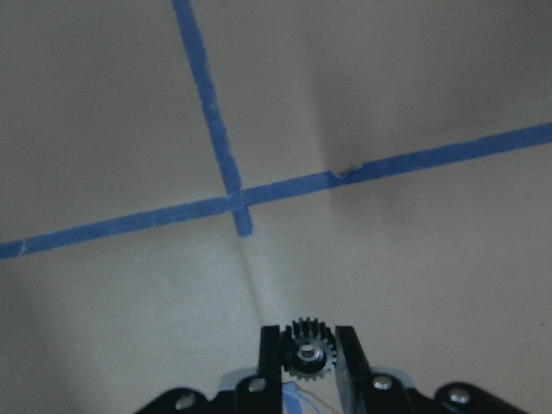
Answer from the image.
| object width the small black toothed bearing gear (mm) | 18 |
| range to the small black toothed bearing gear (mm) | 146 |
